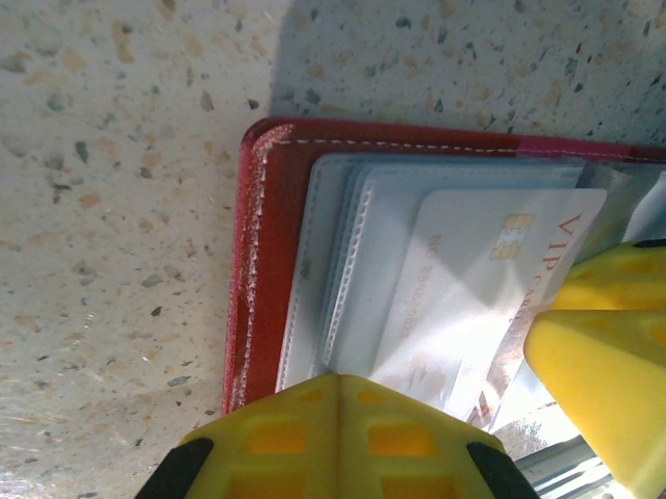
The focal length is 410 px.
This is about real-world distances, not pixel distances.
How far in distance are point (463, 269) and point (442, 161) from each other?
27 millimetres

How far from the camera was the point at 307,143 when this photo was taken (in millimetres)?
63

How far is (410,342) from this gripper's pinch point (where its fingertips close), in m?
0.021

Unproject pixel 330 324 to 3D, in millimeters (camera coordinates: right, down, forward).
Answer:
(-1, 15, 82)

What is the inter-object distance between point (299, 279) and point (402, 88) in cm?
3.9

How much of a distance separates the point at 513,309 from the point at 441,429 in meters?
0.051

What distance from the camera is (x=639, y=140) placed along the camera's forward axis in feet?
0.351

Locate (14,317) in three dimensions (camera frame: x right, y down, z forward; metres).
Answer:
(-0.053, 0.011, 0.066)

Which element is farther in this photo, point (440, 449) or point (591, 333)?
point (591, 333)

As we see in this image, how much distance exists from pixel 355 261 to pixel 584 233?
0.065 metres

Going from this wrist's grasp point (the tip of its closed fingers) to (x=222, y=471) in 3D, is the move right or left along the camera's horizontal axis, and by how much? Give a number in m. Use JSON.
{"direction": "left", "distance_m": 0.017}

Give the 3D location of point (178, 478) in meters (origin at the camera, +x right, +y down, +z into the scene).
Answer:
(-0.021, 0.031, 0.054)

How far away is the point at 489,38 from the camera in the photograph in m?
0.074

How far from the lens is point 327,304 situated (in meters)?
0.079

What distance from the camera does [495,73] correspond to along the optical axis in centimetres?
7.8

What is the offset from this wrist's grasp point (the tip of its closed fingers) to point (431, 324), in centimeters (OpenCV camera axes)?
(2.2, -1.7, 0.1)

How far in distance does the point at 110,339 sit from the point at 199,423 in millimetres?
34

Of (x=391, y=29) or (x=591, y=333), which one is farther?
(x=591, y=333)

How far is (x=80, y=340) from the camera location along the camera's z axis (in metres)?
0.073

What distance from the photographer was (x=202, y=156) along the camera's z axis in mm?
65

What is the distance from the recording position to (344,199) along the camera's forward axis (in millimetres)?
69

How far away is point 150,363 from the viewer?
0.268 feet

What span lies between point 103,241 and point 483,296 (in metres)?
0.081

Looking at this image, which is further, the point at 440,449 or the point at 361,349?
the point at 361,349

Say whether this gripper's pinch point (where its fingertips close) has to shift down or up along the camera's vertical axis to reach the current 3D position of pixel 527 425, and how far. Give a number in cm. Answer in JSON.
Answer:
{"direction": "down", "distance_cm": 4.5}
